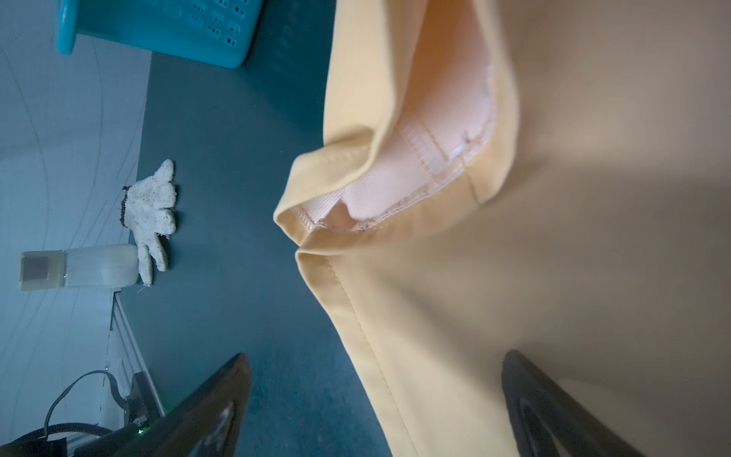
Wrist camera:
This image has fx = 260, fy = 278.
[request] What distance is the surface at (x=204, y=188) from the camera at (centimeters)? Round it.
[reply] roughly 28 cm
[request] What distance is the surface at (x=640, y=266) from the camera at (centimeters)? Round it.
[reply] roughly 8 cm
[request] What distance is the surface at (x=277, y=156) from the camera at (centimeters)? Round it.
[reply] roughly 20 cm
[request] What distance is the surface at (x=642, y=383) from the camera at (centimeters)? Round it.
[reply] roughly 8 cm
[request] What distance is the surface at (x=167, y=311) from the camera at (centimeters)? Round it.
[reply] roughly 33 cm
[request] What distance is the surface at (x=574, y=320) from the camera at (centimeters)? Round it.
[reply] roughly 8 cm
